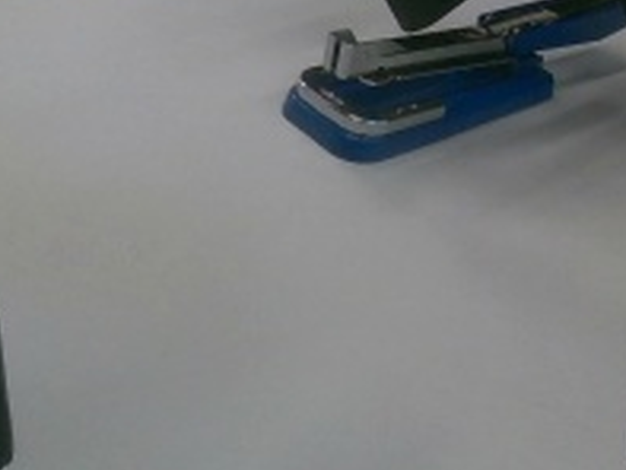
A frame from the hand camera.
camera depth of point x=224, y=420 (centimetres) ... 18
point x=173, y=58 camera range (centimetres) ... 34
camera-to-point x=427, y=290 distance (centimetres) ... 23
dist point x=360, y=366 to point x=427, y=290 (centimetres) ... 4
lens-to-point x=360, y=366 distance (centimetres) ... 20
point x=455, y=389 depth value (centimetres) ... 20
